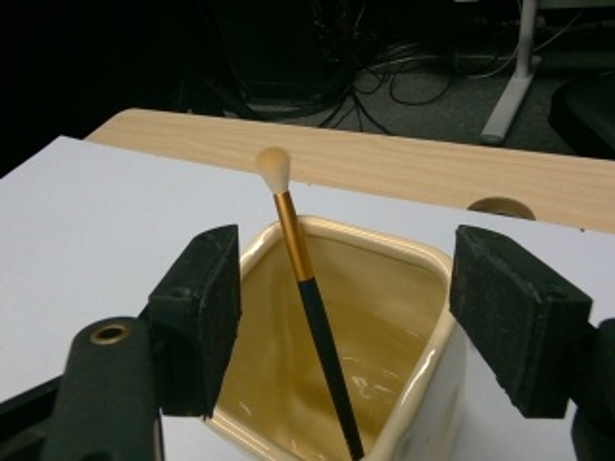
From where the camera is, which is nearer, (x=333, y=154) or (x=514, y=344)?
(x=514, y=344)

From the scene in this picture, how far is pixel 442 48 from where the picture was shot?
1.68 meters

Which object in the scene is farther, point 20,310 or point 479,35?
point 479,35

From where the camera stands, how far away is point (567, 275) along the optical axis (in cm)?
23.6

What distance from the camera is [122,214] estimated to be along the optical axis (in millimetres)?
402

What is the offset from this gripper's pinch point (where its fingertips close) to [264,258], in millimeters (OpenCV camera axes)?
(-27, 5, 53)

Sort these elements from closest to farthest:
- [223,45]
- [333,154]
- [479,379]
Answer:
1. [479,379]
2. [333,154]
3. [223,45]

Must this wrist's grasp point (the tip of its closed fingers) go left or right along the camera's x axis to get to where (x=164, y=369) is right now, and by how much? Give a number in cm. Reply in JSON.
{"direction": "left", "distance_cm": 3.3}

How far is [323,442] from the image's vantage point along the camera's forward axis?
0.671 ft

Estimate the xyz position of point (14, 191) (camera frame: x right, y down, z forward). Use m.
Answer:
(-0.343, -0.046, 0.487)

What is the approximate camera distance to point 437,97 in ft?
5.08

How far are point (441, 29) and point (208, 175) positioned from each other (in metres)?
1.58

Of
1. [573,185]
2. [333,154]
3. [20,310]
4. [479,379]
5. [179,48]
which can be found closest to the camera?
[479,379]

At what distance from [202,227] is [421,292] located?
0.24 meters

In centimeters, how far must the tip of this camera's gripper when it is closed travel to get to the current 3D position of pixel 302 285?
5.6

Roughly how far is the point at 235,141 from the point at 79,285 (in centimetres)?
22.6

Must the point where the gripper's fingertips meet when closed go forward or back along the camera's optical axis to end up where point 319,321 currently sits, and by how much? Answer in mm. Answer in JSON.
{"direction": "forward", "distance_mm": 53}

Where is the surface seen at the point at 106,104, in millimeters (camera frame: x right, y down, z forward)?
(-668, -419, 1388)

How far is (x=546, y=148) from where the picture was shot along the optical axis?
3.996 ft

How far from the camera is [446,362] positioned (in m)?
0.12

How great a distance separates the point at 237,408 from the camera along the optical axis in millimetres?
167

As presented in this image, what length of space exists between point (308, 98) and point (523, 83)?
777 mm

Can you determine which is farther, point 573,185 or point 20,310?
point 20,310

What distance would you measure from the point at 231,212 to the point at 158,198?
0.09 metres

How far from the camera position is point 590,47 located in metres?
1.51

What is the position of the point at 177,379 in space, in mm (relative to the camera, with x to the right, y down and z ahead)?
(-22, 25, 70)

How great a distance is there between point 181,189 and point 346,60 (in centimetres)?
146.0
